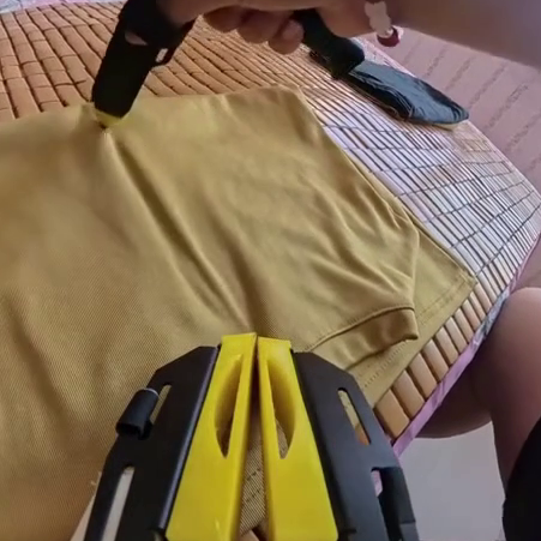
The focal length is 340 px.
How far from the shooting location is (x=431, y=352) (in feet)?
0.807

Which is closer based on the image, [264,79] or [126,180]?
[126,180]

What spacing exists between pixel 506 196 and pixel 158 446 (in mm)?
794

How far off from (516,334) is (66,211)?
457mm

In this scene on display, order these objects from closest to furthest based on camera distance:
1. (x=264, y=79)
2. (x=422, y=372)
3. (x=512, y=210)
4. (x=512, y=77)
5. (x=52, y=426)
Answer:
(x=52, y=426) < (x=422, y=372) < (x=264, y=79) < (x=512, y=210) < (x=512, y=77)

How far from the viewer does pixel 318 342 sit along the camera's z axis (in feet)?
0.667

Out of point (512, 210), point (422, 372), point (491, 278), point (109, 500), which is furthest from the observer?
point (512, 210)

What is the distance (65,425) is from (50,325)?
0.053m

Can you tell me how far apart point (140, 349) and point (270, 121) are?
0.283 metres

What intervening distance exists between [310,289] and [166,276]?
0.095m

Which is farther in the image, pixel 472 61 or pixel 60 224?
pixel 472 61

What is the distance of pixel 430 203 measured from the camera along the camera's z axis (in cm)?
40.4

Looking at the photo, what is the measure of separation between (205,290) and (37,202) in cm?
13.0

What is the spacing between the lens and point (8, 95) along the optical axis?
258mm

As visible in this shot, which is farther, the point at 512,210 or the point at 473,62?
the point at 473,62

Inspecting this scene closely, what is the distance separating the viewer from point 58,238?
18.3 cm

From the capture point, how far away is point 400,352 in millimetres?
226

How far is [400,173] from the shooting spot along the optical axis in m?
0.420

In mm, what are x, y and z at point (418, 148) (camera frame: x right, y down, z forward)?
(241, -210, 522)

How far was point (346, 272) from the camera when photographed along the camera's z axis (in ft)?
0.822

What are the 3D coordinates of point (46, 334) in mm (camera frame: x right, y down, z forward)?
(-114, 28, 147)

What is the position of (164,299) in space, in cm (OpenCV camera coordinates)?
(-5.9, 1.5, 18.3)

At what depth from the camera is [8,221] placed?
0.177 meters
